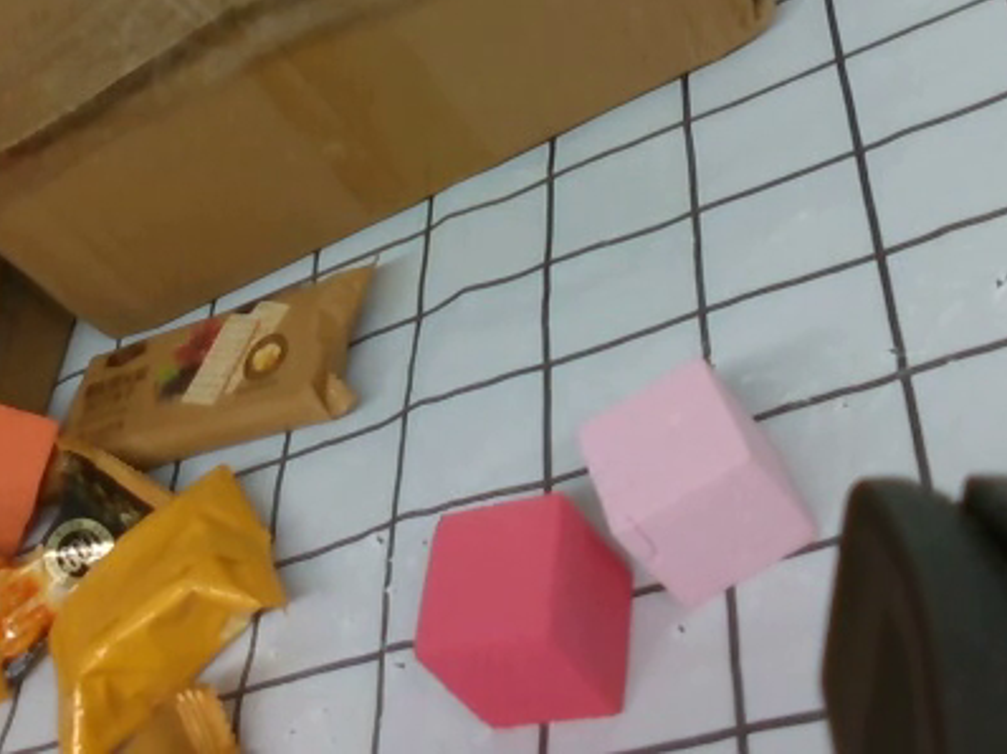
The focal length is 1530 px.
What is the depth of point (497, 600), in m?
0.349
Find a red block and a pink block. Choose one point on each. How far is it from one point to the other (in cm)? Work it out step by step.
Red block: pixel (525, 608), depth: about 34.3 cm
Pink block: pixel (691, 471), depth: about 34.3 cm
Difference in the image plane: about 4.8 cm
Depth difference = 34.3 - 34.3 = 0.0 cm
Distance = sqrt(difference in the image plane^2 + depth difference^2) = sqrt(4.8^2 + 0.0^2) = 4.8 cm
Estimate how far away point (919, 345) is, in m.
0.371
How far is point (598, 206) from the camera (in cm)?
47.4
